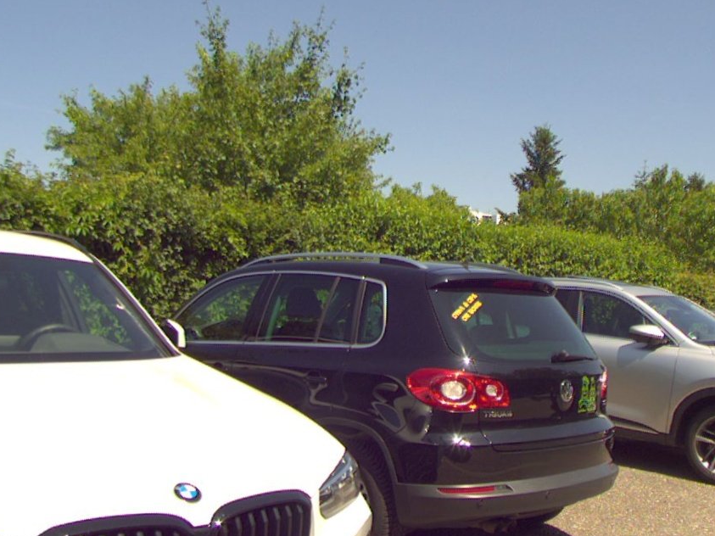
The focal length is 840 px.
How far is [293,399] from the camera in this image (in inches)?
125

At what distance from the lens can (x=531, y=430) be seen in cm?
422

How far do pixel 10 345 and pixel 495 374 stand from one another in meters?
2.29

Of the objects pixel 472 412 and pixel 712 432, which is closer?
pixel 472 412

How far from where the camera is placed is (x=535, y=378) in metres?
4.29

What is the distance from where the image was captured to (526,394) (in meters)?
4.27

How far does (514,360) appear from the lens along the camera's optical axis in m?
4.37

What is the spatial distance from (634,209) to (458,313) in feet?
60.9

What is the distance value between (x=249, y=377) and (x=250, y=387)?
21 cm

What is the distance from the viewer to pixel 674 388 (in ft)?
24.1

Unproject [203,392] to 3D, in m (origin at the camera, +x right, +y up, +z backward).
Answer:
(-0.55, -0.43, -2.97)

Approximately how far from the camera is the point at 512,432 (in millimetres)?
4121

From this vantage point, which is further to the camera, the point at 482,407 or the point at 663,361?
the point at 663,361

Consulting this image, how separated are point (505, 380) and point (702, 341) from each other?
12.5ft

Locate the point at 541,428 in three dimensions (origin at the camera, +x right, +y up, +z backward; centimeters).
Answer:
(95, -81, -436)

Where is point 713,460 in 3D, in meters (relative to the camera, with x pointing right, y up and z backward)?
(3.01, -1.58, -7.13)

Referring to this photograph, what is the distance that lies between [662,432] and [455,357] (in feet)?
13.2

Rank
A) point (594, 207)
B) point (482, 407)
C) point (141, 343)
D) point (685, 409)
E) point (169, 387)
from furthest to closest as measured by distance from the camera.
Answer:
point (594, 207), point (685, 409), point (482, 407), point (141, 343), point (169, 387)

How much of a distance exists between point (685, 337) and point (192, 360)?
531 centimetres

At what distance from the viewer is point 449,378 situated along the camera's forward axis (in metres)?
4.20

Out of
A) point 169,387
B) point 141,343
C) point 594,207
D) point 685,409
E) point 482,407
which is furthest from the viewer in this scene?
point 594,207

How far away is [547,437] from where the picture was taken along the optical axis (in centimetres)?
431
